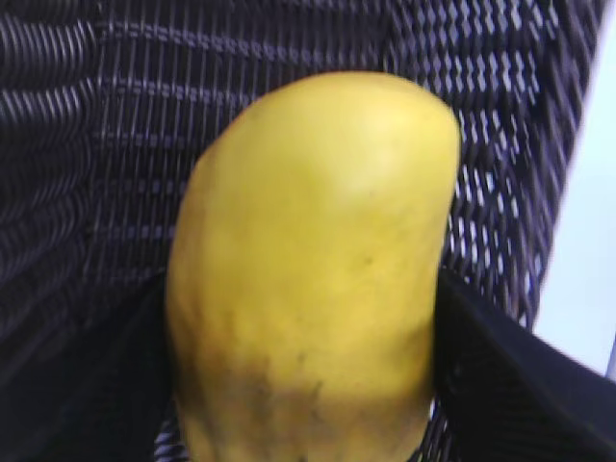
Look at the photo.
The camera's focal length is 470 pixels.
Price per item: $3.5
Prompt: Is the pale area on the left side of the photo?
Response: No, it's on the right.

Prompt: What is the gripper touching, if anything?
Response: It seems to have a smooth, rounded yellow object between its dark, blurry fingers at the bottom of the view.

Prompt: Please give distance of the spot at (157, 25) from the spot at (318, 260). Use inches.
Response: 5.7

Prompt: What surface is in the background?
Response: It is a dark, ribbed or mesh-like surface, with a pale area at the right.

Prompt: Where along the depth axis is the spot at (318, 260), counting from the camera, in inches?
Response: 3.2

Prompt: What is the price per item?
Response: The price per item is $3.5.

